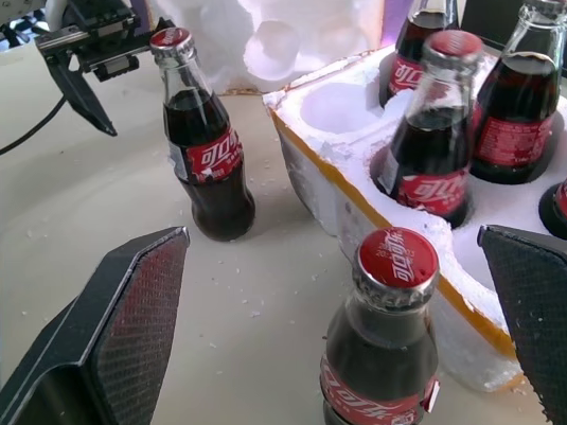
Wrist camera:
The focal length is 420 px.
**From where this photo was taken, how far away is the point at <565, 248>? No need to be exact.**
8 cm

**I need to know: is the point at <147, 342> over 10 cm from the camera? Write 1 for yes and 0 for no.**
0

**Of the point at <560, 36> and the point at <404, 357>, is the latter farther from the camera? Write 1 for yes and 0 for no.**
0

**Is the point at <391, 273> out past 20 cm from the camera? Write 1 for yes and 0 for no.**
0

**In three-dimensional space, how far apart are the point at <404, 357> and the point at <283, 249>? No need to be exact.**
21 cm

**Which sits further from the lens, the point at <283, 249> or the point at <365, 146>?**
the point at <283, 249>

